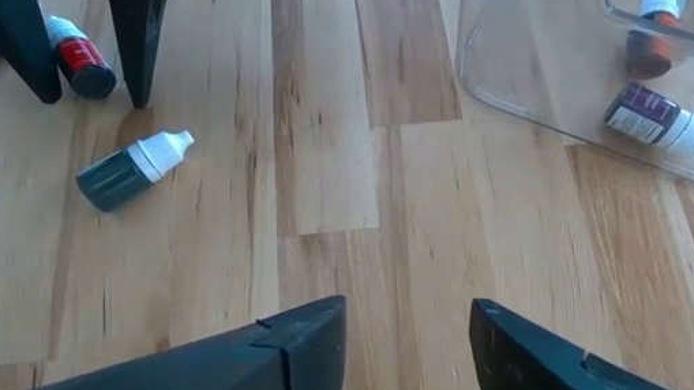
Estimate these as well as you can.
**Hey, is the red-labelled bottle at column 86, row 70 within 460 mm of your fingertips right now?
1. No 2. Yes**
2

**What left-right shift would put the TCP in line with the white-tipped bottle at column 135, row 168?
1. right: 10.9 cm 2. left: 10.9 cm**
2

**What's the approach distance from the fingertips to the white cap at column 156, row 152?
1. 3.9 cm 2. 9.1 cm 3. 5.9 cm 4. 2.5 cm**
2

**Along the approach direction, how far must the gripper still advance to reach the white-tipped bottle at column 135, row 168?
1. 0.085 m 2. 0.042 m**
1

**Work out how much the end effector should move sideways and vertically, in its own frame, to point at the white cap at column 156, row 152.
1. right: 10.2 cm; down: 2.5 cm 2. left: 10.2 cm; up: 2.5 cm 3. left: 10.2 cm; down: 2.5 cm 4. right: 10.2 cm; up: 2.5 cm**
2

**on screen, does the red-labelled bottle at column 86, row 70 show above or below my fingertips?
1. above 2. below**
1

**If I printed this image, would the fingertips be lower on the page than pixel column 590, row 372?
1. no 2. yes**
1

